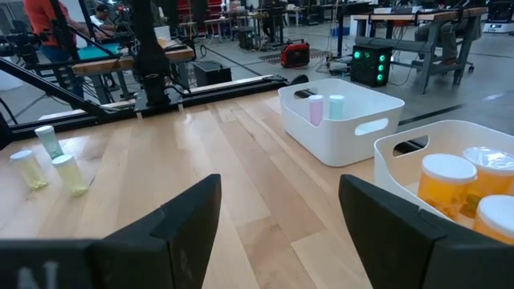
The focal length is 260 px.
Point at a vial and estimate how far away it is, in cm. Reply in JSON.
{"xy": [24, 160], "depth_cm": 39.4}
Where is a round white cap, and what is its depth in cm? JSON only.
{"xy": [496, 204], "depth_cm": 21.7}
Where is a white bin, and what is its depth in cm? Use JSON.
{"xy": [338, 140], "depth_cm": 37.1}
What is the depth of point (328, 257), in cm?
26.2
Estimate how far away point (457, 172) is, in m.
0.252
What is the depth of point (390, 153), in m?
0.314
